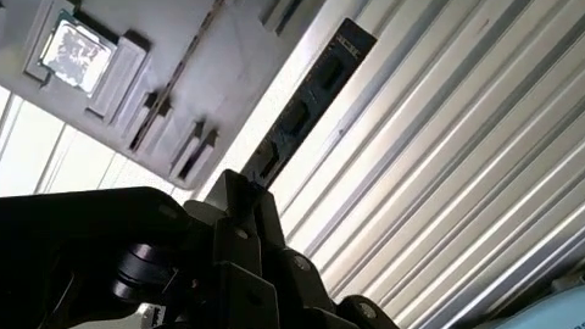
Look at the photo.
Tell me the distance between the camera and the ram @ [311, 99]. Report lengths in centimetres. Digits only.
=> 13.8
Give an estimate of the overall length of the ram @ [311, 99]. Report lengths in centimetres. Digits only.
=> 5.4
